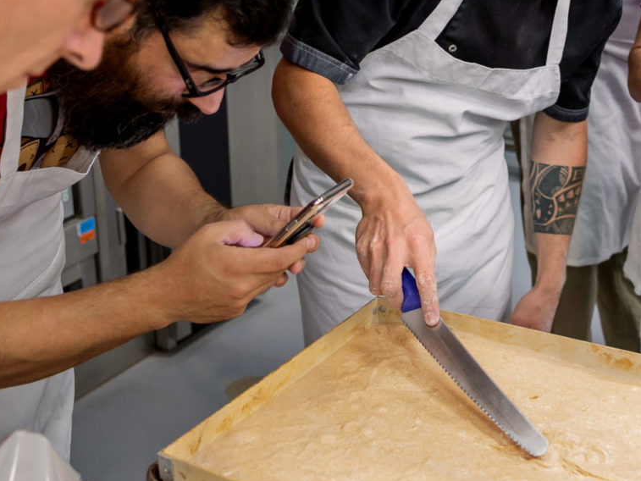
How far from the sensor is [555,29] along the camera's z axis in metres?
1.89

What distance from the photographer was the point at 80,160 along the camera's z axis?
1.67 metres

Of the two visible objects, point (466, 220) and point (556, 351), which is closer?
point (556, 351)

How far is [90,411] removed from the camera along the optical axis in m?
3.00

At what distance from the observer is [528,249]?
2509mm

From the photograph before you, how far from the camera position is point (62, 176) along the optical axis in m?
1.62

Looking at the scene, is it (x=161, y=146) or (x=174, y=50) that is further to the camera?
(x=161, y=146)

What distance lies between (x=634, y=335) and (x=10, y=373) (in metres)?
1.89

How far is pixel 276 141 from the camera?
343 cm

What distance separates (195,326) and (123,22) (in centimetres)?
251

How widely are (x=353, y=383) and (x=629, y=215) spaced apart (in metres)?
1.46

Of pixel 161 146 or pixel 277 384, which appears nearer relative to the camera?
pixel 277 384

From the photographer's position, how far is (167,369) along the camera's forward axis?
3.21 m

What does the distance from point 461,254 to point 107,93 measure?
2.59 ft

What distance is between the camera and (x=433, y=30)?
1841mm

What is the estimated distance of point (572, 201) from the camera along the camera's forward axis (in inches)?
84.5

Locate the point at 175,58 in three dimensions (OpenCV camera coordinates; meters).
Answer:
(-0.18, -0.24, 1.39)

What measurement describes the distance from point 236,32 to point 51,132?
0.35 metres

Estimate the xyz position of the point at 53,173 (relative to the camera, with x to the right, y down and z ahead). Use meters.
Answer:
(-0.37, -0.10, 1.59)

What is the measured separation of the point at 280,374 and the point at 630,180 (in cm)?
152

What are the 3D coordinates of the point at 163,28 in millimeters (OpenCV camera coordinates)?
(-197, -270, 1368)
